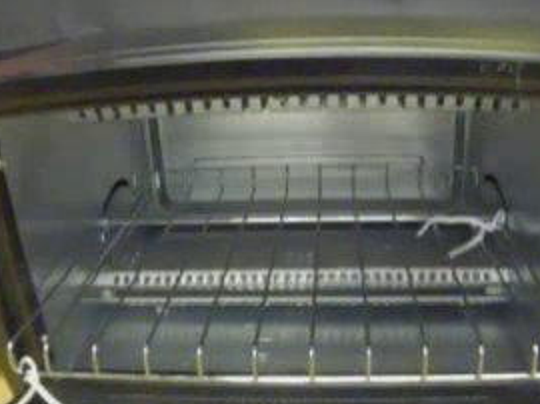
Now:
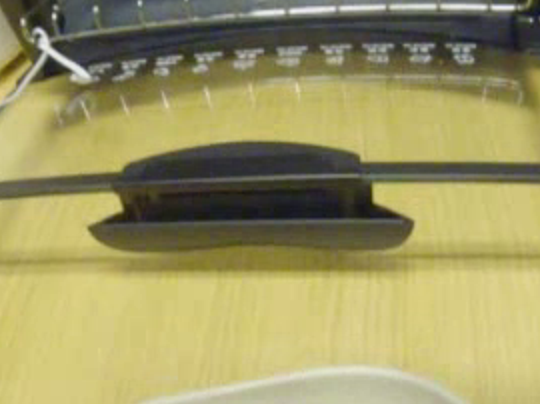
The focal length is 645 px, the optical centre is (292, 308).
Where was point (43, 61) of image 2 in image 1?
[29, 396]
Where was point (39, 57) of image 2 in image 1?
[24, 389]
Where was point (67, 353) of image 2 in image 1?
out of view
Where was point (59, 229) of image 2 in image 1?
out of view
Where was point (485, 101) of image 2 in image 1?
out of view
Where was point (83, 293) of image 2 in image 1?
out of view
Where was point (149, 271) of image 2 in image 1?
out of view
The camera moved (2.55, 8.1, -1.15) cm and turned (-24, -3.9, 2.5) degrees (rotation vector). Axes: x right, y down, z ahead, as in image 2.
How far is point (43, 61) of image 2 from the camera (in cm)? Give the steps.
Same point in image 1: (29, 396)
Lens distortion: too large to triangulate
Depth ≈ 30.8 cm
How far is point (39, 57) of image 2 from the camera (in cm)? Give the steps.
Same point in image 1: (24, 389)
Lens distortion: too large to triangulate
Depth ≈ 30.8 cm
